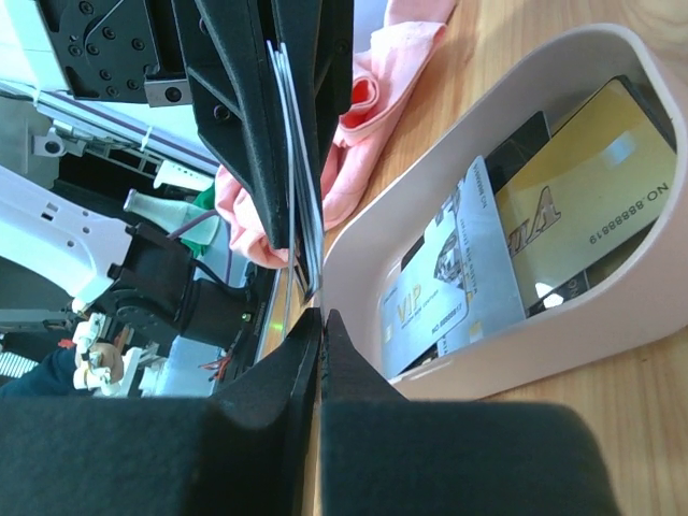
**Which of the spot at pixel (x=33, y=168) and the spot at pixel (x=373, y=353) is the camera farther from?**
The spot at pixel (x=33, y=168).

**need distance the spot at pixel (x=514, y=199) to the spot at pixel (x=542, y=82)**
0.044 m.

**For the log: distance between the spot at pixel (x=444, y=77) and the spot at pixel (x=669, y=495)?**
0.263 m.

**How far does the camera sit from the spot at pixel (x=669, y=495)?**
0.122 m.

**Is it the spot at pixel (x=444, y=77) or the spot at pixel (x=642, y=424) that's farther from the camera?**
The spot at pixel (x=444, y=77).

